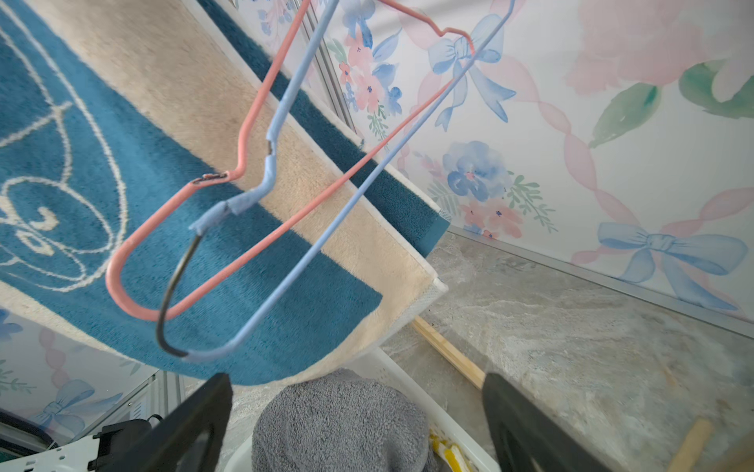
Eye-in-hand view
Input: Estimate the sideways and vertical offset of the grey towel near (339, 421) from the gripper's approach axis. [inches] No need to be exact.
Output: 1 left / 8 down
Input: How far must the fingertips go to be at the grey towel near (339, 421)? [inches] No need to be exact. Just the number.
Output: 9
